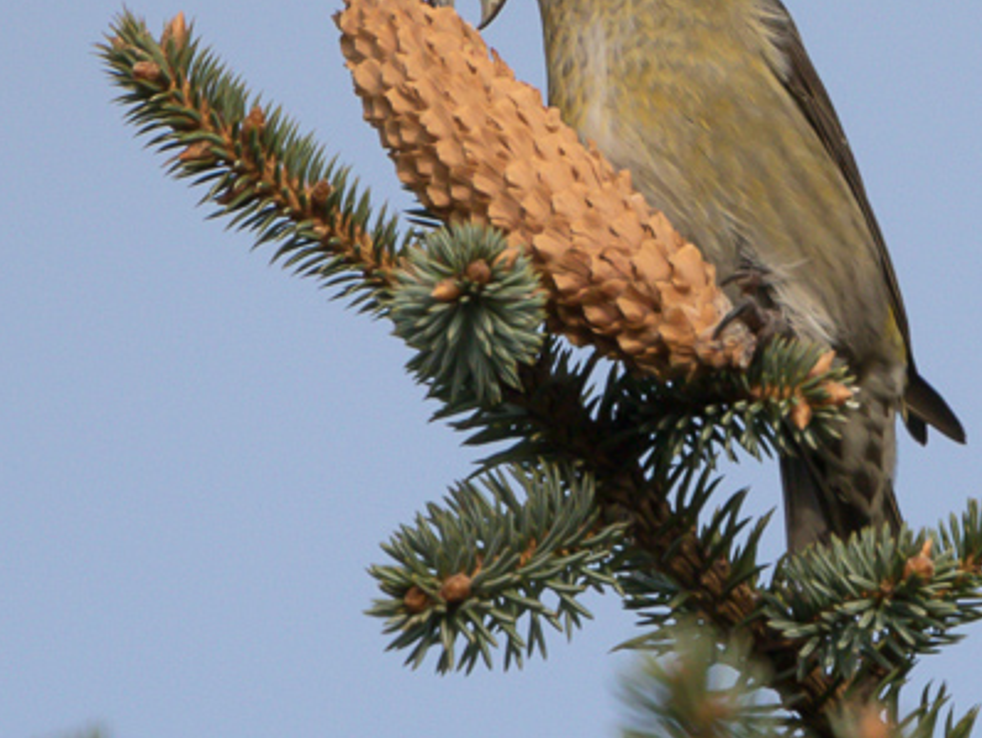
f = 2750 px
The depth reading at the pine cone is 48.8 centimetres.
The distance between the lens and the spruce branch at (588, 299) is 48.2 centimetres.
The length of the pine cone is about 9.6 centimetres.
